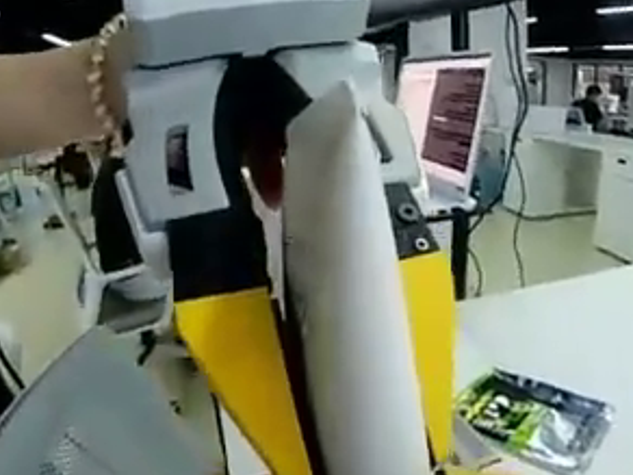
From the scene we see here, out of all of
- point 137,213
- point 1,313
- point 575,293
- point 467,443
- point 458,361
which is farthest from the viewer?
point 1,313

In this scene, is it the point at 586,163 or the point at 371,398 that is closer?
the point at 371,398

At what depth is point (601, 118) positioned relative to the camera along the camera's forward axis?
12.646ft

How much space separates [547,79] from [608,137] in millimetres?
2078

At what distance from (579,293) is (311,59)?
675mm

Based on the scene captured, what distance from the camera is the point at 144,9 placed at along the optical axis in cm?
11.4

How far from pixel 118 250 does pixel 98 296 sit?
0.578ft

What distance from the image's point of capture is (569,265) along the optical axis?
2525 millimetres

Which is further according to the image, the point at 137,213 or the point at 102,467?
the point at 102,467

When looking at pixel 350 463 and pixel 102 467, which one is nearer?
pixel 350 463

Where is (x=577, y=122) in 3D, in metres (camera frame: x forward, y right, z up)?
(3.802, 2.465, 1.161)

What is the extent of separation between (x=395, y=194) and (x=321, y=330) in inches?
1.93

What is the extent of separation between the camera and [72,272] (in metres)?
3.20

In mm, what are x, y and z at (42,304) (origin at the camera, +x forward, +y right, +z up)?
(2626, -1831, -400)

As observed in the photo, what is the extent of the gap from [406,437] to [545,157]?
3904mm

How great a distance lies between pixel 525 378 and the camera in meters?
0.45

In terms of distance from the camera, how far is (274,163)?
0.508 feet

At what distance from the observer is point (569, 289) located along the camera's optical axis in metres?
0.66

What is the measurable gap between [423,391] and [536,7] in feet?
19.48

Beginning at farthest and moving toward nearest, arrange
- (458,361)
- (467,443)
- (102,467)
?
(458,361) → (467,443) → (102,467)

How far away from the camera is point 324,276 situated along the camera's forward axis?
83 mm

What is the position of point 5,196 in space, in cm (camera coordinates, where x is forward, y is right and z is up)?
(429.2, -352.4, 52.6)

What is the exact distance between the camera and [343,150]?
85 millimetres
